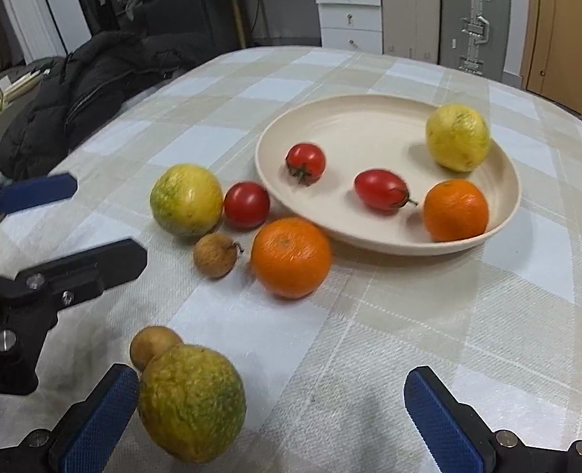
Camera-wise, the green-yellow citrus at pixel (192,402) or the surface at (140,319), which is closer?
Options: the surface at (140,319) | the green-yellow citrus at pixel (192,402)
the green-yellow citrus at pixel (192,402)

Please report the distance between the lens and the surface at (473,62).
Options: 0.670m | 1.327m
1.327m

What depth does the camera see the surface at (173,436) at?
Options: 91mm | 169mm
91mm

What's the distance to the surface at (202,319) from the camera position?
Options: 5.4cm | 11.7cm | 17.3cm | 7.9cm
17.3cm

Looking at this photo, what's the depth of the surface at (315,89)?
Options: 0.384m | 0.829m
0.384m

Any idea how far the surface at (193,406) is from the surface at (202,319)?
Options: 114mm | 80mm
80mm

